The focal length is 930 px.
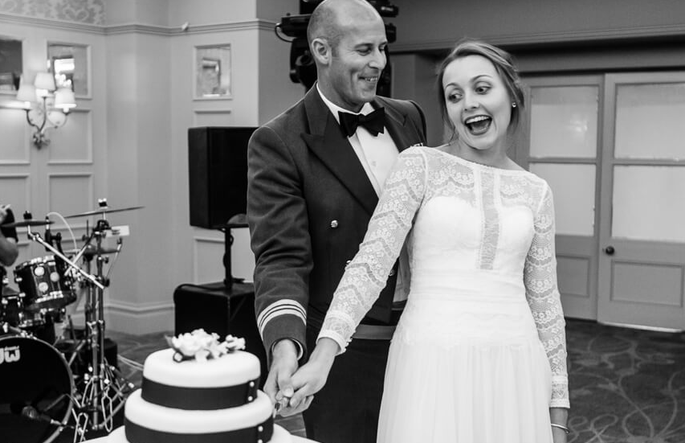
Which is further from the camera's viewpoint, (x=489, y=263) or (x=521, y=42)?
(x=521, y=42)

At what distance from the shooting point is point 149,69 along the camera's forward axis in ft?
23.3

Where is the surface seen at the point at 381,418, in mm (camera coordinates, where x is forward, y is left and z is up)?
(2043, -84, -432)

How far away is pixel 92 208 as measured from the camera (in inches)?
288

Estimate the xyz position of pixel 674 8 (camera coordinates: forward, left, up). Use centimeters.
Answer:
(686, -240, 154)

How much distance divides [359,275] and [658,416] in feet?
12.5

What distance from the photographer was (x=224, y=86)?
6.98m

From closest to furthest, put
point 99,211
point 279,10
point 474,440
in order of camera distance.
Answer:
point 474,440 → point 99,211 → point 279,10

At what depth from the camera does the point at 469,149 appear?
6.76 ft

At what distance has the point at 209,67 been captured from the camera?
7.05 m

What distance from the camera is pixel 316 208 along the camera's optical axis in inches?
86.7

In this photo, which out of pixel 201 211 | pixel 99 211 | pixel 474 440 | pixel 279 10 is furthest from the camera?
pixel 279 10

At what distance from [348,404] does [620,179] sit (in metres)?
5.97

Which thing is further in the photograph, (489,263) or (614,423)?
(614,423)

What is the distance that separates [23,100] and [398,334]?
526 cm

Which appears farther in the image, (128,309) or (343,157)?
(128,309)

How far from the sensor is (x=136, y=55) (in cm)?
704

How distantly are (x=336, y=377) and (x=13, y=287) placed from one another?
512 centimetres

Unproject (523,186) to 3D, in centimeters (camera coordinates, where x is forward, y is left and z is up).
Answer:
(205, -39, 8)

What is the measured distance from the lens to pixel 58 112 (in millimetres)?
6860

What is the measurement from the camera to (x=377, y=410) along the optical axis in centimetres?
223

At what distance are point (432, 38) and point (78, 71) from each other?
2.92 m

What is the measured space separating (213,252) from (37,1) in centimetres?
227
